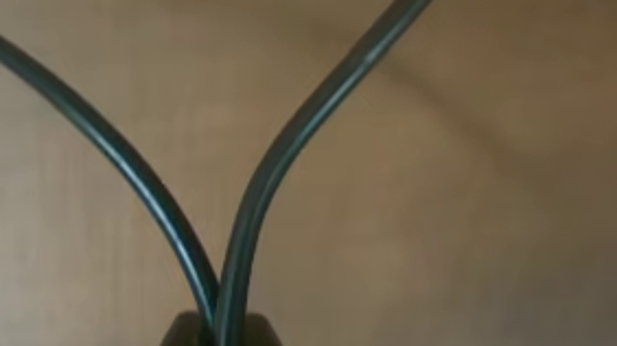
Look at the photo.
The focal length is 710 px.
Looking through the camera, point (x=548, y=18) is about 16.7cm away.
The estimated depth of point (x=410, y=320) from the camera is 16.6cm.
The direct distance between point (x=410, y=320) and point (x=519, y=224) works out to 3.3cm.
